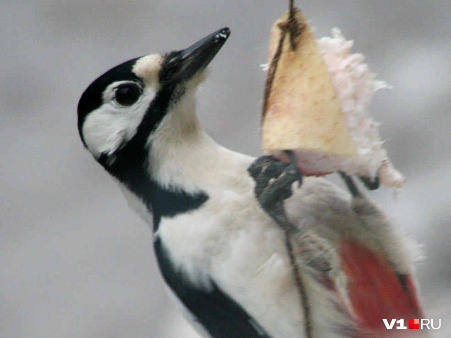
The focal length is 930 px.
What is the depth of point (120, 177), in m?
0.29
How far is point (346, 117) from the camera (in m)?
0.24
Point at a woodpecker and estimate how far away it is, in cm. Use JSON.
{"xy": [236, 215], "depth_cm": 27.6}
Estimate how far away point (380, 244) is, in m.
0.28
